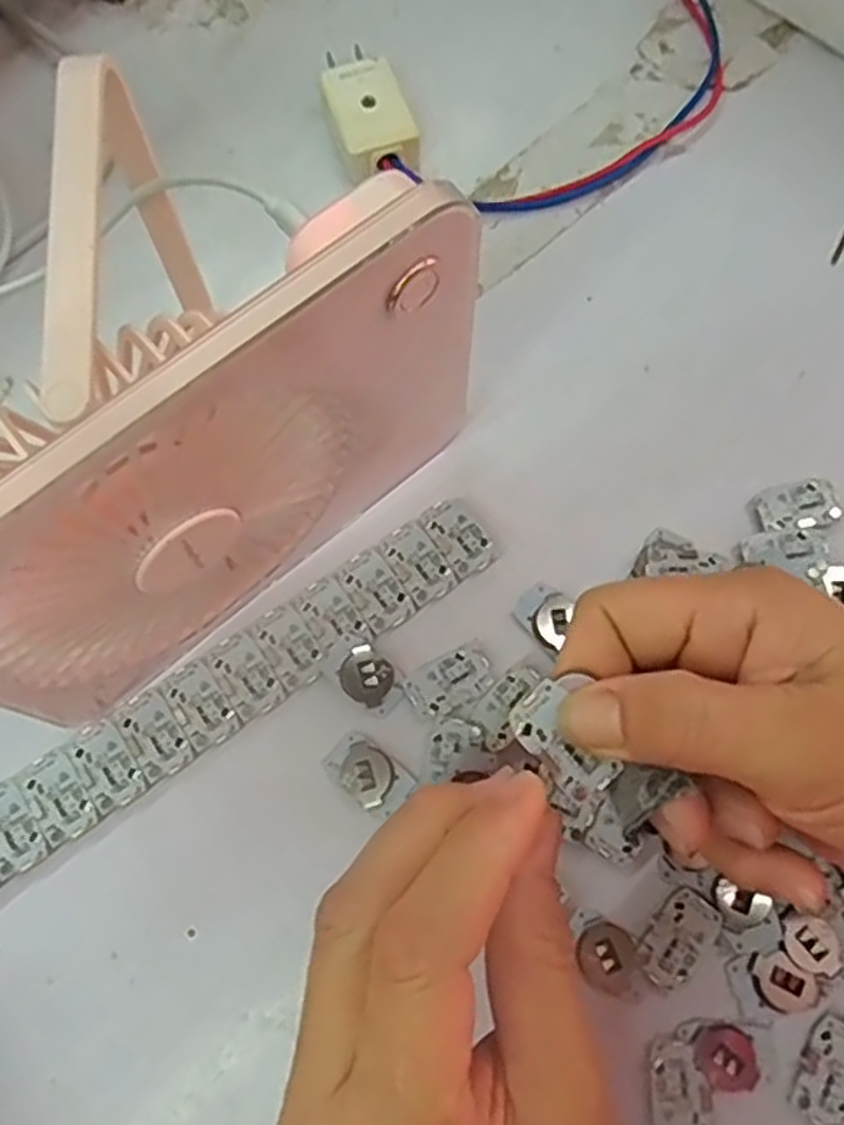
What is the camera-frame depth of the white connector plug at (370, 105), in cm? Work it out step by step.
Opposite edges: (328, 51), (369, 176)
True size across the view ≈ 5.6 cm
Size in pixels = sqrt((369 - 328)^2 + (176 - 51)^2) = 132 px
Focal length ≈ 860 px
Depth = focal length * true size / size in pixels = 860 * 5.6 / 132 = 36.5 cm
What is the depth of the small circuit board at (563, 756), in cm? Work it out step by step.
Opposite edges: (543, 680), (584, 799)
True size across the view ≈ 3.2 cm
Size in pixels = sqrt((584 - 543)^2 + (799 - 680)^2) = 126 px
Depth = focal length * true size / size in pixels = 860 * 3.2 / 126 = 21.8 cm
